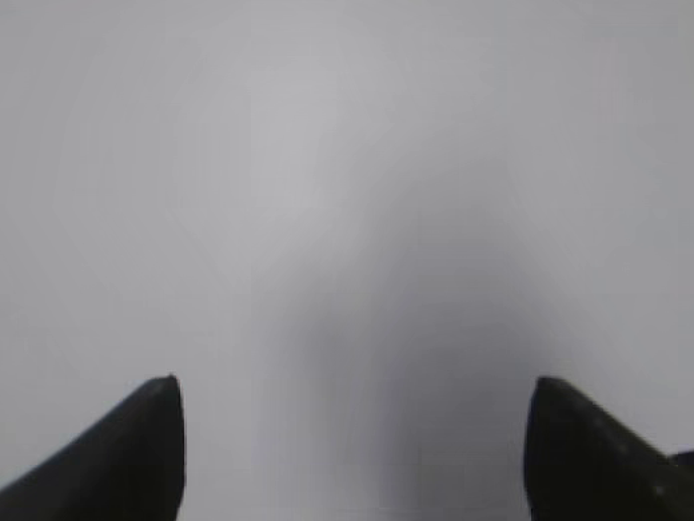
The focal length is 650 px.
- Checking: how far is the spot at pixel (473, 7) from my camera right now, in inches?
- About 11.2 in.
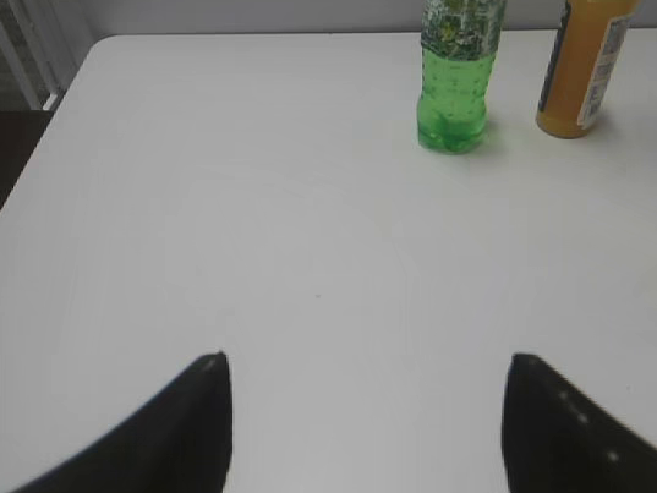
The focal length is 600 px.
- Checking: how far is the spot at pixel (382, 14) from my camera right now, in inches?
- About 26.5 in.
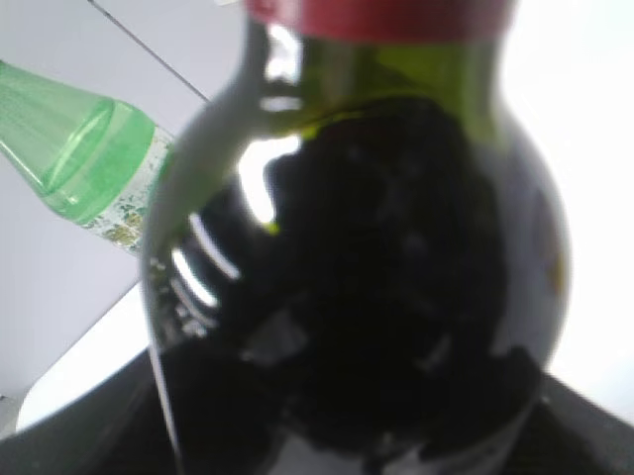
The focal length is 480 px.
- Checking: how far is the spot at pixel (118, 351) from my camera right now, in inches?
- About 17.9 in.
